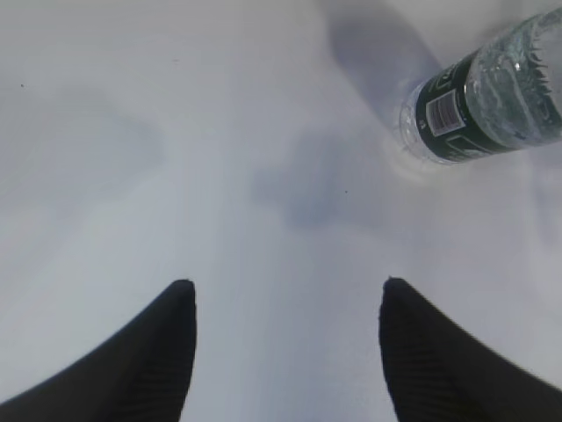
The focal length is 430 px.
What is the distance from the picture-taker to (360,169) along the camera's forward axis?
0.943 ft

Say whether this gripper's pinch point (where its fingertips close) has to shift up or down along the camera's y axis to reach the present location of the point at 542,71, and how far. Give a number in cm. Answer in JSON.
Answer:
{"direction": "up", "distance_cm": 8.3}

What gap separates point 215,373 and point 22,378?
0.107m

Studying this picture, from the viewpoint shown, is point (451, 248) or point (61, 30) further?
point (451, 248)

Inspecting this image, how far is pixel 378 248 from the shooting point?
0.288m

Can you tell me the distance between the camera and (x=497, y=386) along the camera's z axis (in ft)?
0.232

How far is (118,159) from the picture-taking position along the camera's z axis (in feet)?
0.844

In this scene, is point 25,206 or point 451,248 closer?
point 25,206

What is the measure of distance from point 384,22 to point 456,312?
0.203 m

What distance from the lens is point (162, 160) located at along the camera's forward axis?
26.2 centimetres

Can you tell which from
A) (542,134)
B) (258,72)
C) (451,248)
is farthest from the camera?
(451,248)

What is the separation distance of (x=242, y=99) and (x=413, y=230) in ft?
0.470

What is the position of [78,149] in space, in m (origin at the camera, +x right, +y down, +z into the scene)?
(-0.118, -0.028, 0.253)

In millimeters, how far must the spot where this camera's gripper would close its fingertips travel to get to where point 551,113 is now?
143

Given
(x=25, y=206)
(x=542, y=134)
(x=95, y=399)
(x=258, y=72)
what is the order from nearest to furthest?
1. (x=95, y=399)
2. (x=542, y=134)
3. (x=25, y=206)
4. (x=258, y=72)

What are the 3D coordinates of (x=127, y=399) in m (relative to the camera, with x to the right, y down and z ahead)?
(-0.025, 0.033, 0.071)

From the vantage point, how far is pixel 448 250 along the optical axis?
298 millimetres

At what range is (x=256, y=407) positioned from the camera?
0.880 ft

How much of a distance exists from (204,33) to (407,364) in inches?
9.18

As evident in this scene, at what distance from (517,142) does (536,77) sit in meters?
0.038

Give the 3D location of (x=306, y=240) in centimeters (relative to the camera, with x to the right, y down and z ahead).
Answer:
(1.6, 2.8, 27.8)

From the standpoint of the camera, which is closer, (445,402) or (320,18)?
(445,402)

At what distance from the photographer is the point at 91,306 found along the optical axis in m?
0.251

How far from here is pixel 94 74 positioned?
0.256 metres

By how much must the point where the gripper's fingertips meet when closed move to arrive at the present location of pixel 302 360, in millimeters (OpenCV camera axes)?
(11, 72, 155)

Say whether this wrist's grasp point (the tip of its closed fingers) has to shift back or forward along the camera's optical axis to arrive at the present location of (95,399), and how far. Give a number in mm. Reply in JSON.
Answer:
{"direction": "back", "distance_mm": 55}

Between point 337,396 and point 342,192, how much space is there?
131mm
